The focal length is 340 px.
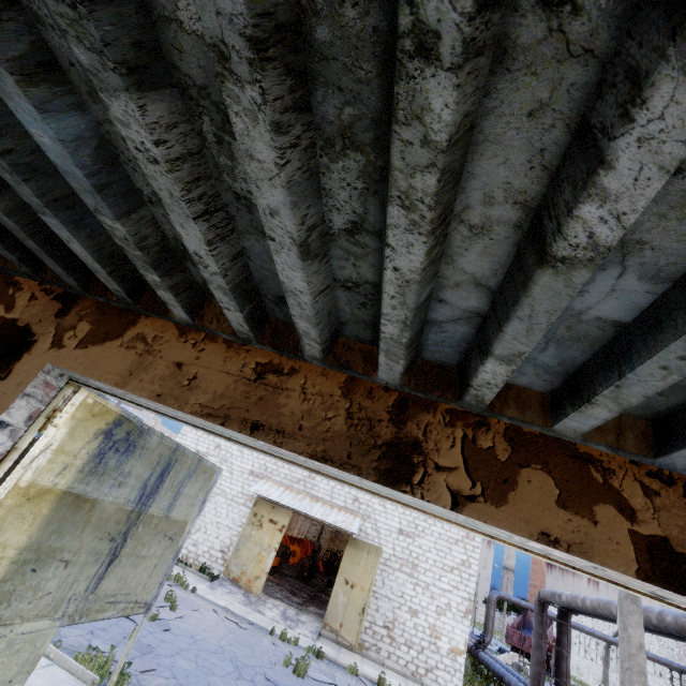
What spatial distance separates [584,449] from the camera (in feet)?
6.57

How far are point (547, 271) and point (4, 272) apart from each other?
167 inches

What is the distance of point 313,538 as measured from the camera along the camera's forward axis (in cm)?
6575

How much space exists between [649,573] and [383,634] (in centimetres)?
1906

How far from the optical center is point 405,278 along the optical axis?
1390 mm

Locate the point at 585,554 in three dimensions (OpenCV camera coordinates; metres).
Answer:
(1.23, 1.07, 1.74)

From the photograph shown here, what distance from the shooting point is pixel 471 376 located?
1.87 m

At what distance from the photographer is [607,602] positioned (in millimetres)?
11906

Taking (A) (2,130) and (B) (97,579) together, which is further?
(B) (97,579)

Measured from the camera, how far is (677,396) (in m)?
1.65

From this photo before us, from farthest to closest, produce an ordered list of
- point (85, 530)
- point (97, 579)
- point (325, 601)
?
point (325, 601) > point (97, 579) > point (85, 530)

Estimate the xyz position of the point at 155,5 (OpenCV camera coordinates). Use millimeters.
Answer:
(-567, -1022, 1040)

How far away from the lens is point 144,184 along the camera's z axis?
1.73 metres

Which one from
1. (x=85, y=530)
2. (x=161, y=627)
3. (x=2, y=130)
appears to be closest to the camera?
(x=2, y=130)

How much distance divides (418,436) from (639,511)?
3.91 feet

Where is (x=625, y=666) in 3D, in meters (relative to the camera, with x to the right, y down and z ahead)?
(5.28, 6.04, 6.41)

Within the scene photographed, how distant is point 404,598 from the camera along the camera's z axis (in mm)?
16703

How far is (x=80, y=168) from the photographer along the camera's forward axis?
5.05 feet

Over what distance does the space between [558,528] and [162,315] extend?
2.91 meters

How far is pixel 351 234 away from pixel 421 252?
1.30 ft

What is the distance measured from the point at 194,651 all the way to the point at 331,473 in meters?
11.1

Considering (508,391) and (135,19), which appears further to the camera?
(508,391)
